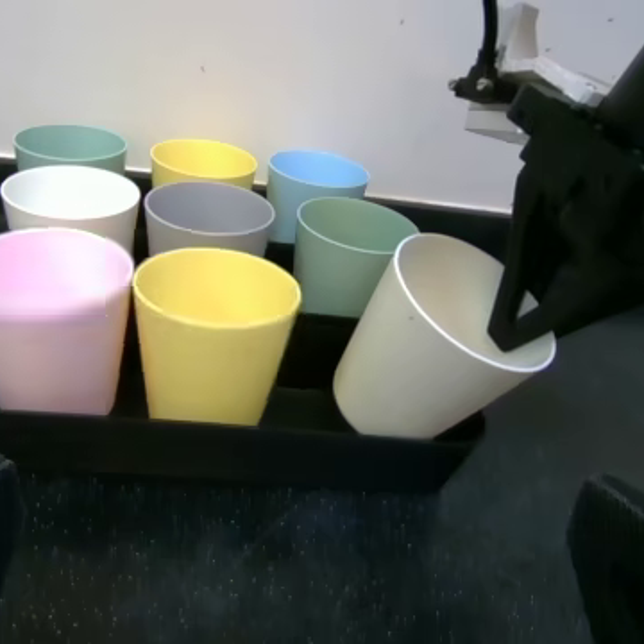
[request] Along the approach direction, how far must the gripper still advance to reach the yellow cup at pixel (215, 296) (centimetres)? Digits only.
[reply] 19.5
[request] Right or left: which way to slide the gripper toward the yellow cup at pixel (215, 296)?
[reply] left
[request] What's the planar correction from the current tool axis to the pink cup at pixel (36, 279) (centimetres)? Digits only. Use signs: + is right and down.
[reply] [-12.2, 3.1]
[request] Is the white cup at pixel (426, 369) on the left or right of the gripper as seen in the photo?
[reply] right
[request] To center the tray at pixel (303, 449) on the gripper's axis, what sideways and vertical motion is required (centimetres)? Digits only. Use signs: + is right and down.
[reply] [0.8, 9.8]
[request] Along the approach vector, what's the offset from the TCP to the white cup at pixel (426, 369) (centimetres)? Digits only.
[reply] 13.6
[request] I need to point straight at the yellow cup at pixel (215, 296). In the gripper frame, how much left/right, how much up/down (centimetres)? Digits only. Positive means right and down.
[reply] [-3.8, 4.4]
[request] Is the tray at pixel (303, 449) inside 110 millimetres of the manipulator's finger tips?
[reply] No.
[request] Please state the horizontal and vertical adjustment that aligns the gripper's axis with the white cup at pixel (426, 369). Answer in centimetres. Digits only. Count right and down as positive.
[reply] [5.7, 4.7]
